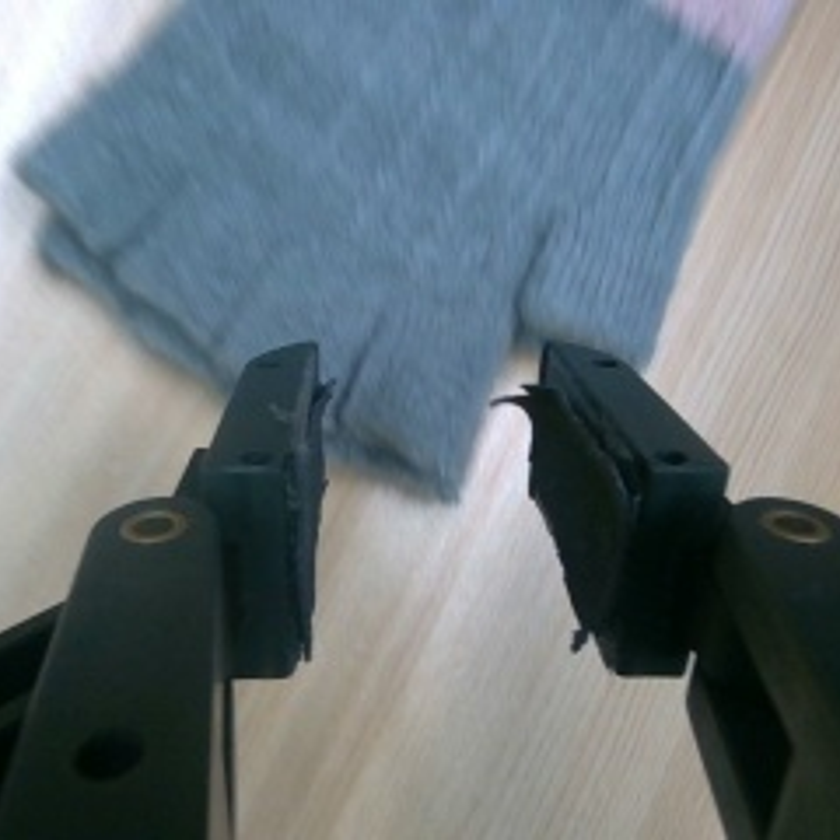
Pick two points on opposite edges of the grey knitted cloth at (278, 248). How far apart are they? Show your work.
Real size ≈ 13.4 cm
Edge pixels: (43, 248), (684, 248)
Size in pixels = 684 - 43 = 641 px
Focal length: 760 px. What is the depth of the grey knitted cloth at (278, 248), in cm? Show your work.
Distance = focal length * real size / size in pixels = 760 * 13.4 / 641 = 15.9 cm
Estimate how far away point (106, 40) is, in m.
0.15
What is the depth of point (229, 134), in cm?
15.1
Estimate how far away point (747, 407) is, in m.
0.17
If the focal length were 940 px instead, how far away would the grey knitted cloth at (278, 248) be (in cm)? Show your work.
Distance = focal length * real size / size in pixels = 940 * 13.4 / 641 = 19.7 cm
